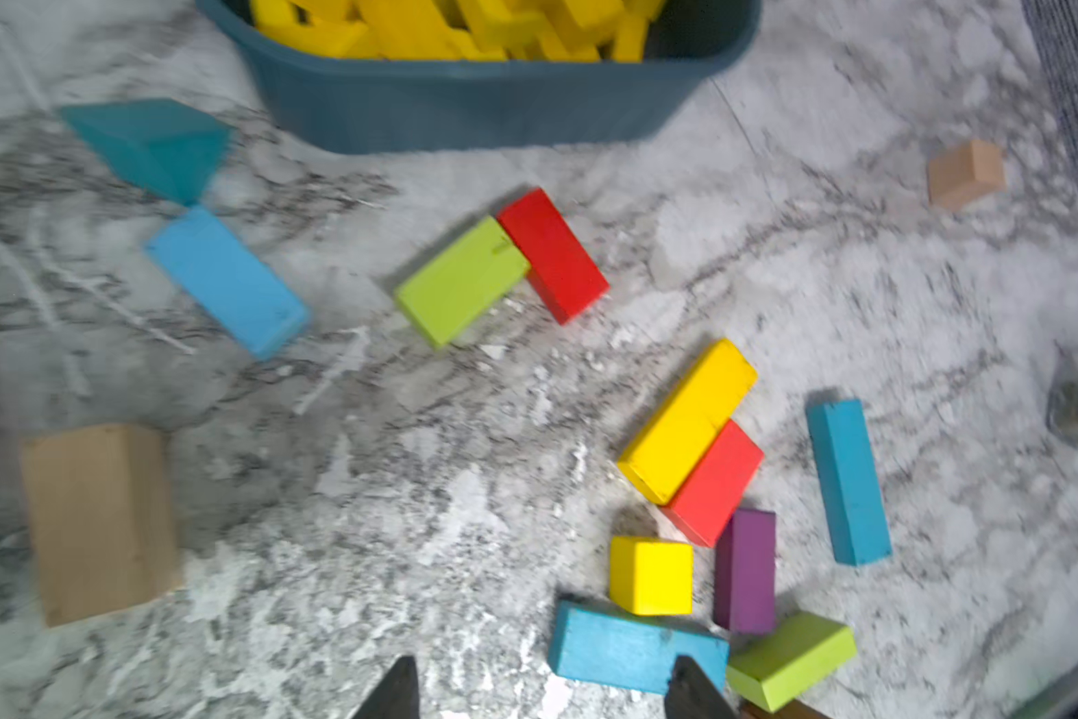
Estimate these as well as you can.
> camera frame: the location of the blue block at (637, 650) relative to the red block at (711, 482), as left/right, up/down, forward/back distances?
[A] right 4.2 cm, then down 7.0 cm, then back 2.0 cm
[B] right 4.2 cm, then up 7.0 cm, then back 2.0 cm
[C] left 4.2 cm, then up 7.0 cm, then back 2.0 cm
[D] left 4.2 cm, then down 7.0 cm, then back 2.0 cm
D
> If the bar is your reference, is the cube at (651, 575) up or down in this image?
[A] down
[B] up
A
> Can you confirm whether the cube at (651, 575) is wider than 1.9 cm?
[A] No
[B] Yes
B
